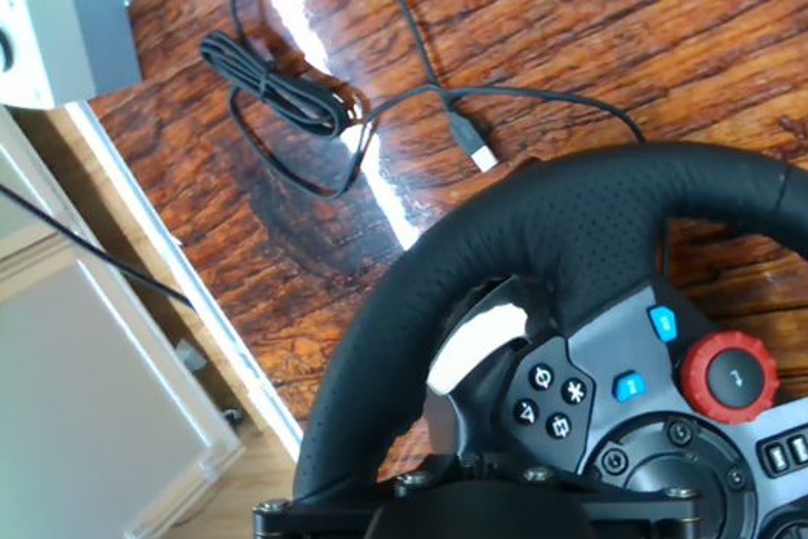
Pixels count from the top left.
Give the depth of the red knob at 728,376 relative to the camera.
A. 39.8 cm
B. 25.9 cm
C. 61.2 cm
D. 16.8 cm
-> B
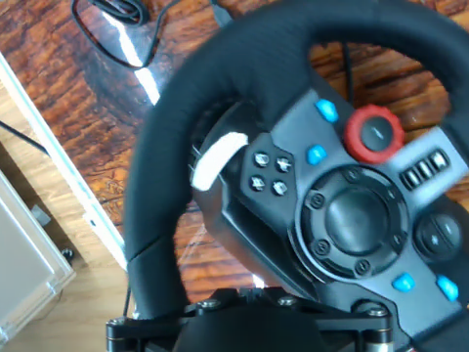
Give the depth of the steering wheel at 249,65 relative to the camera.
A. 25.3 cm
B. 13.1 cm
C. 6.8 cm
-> A
